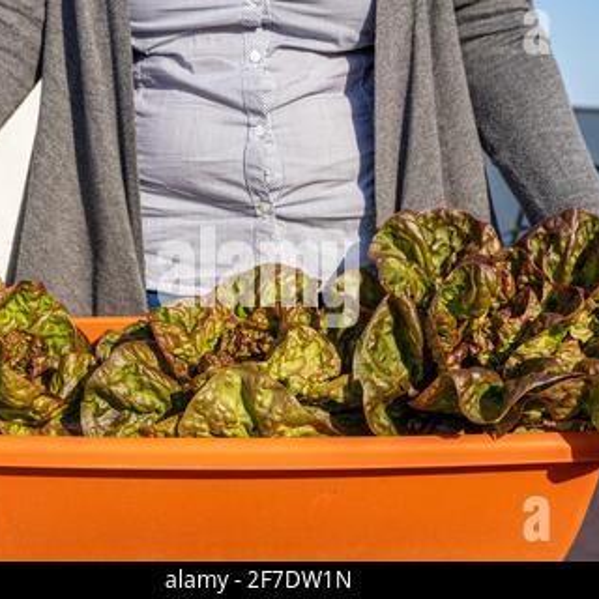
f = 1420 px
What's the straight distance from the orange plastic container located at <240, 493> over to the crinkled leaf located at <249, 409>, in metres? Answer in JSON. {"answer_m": 0.073}
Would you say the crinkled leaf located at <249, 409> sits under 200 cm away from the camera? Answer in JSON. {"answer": true}
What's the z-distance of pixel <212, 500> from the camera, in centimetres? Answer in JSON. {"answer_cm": 109.2}
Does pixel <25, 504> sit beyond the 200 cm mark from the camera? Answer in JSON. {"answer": false}
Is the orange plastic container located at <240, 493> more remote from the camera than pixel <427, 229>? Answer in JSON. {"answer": false}
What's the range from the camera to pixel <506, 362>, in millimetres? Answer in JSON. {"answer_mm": 1159}
